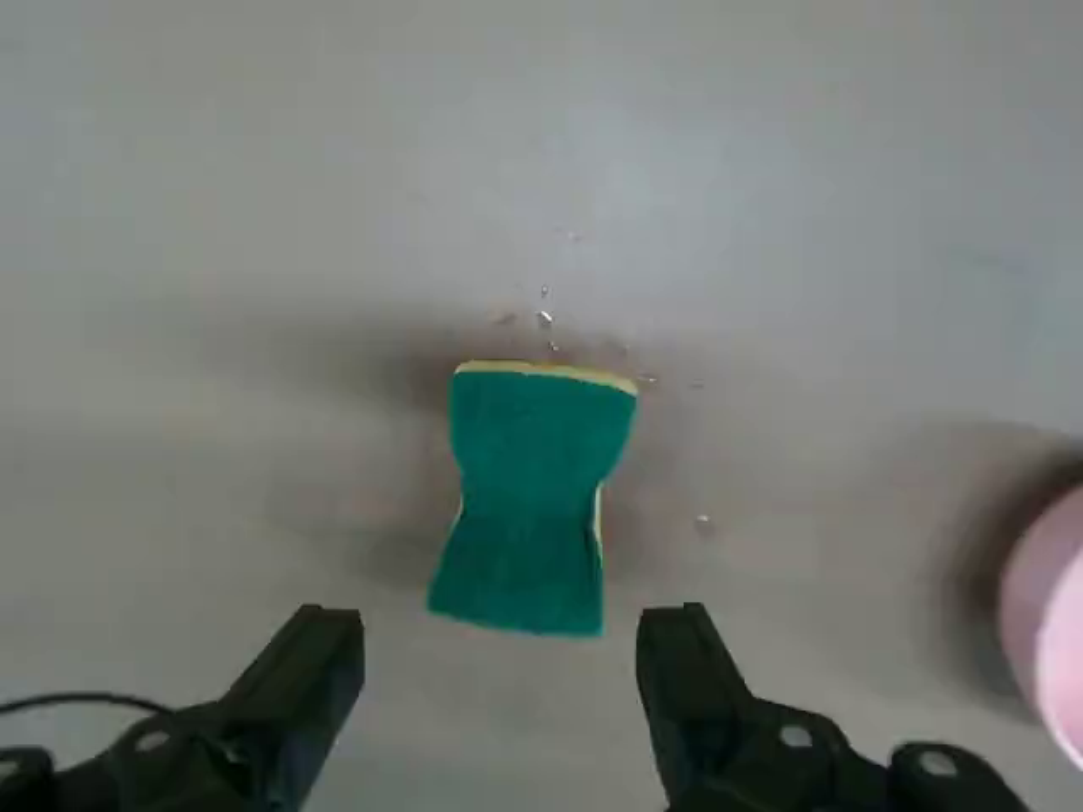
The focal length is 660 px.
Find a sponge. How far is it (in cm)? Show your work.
Position in the image: (538, 430)
Endpoints: (511, 628), (547, 366)
Size in the image = sqrt((547 - 511)**2 + (628 - 366)**2) = 264 px
True size ~ 10.0 cm
Depth = focal length * true size / size in the image = 660 * 10.0 / 264 = 25.0 cm
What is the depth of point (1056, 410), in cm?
26.5
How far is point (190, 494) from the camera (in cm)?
27.4
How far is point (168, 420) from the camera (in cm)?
26.7
